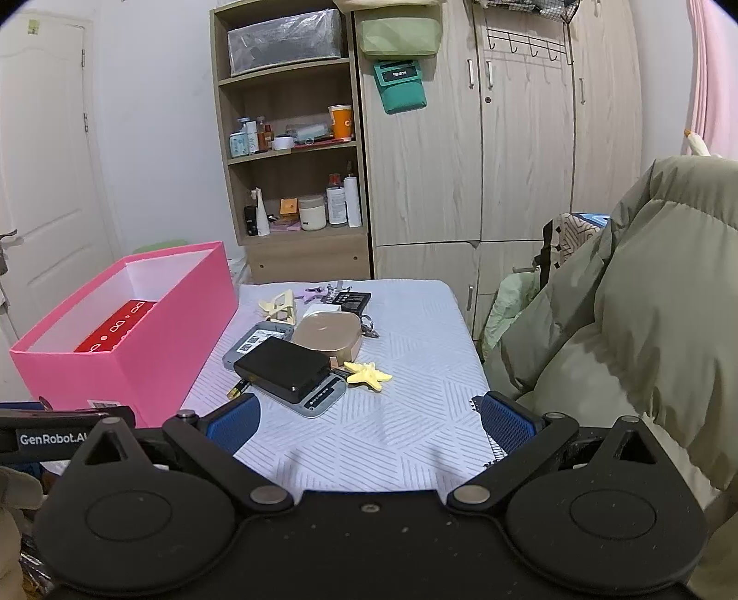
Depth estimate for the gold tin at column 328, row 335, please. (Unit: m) 0.371 meters
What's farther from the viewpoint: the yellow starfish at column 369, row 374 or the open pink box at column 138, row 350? the yellow starfish
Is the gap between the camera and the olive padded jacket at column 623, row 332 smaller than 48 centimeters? yes
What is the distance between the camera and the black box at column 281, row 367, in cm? 32.0 centimeters
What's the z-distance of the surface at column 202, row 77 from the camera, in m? 1.089 meters
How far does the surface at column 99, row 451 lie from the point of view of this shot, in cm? 6.4 centimeters
